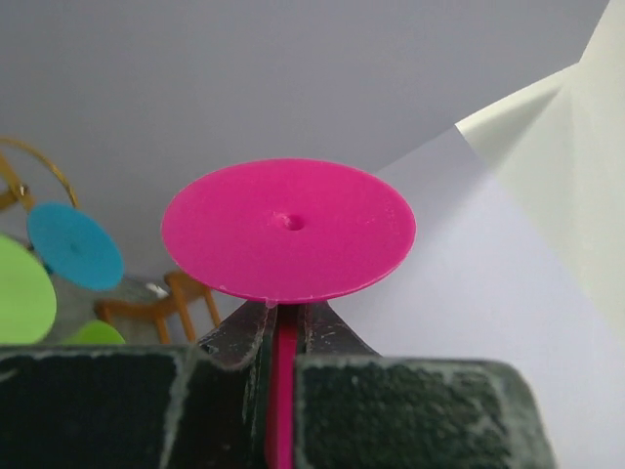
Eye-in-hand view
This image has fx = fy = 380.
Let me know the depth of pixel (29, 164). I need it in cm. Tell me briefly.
By my estimate, pixel (29, 164) is 56.9 centimeters from the camera.
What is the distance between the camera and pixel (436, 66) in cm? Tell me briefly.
Pixel (436, 66) lies at roughly 75.6 centimeters from the camera.
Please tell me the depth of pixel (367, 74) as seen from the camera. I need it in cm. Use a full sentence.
Relative to the camera, pixel (367, 74) sits at a depth of 70.1 centimeters.
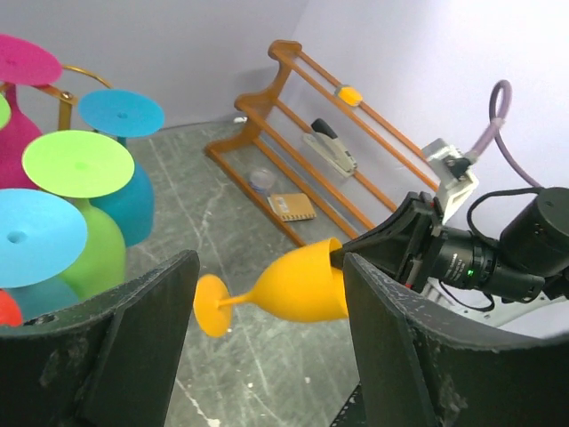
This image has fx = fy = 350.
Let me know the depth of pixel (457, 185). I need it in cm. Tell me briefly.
By my estimate, pixel (457, 185) is 32.4 centimeters from the camera.
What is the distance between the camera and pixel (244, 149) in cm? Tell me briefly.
Pixel (244, 149) lies at roughly 96.1 centimeters from the camera.
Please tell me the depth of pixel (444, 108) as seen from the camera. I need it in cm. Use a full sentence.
Relative to the camera, pixel (444, 108) sits at a depth of 77.5 centimeters.
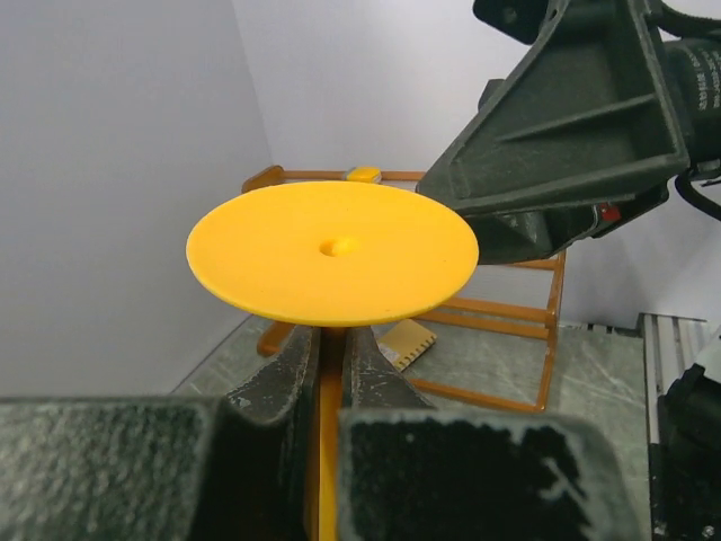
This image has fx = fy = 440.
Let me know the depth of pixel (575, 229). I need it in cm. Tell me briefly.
By my estimate, pixel (575, 229) is 19.7 centimeters from the camera.
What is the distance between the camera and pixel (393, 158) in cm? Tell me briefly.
Pixel (393, 158) lies at roughly 80.3 centimeters from the camera.
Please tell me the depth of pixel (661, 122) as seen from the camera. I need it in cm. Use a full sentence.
Relative to the camera, pixel (661, 122) sits at a depth of 13.7 centimeters.
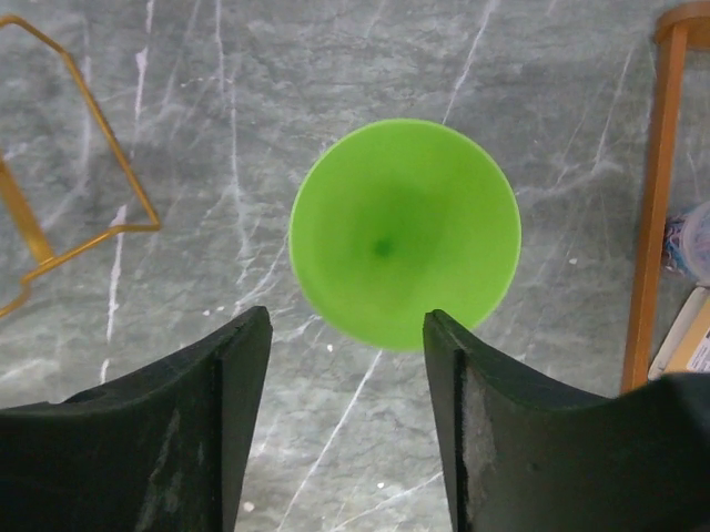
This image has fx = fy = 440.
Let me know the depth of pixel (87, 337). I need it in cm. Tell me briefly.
By my estimate, pixel (87, 337) is 31.4 centimeters from the camera.
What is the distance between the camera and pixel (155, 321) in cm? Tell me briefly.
Pixel (155, 321) lies at roughly 31.6 centimeters from the camera.
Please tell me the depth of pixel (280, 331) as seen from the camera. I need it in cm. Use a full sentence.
Relative to the camera, pixel (280, 331) sits at a depth of 31.8 centimeters.
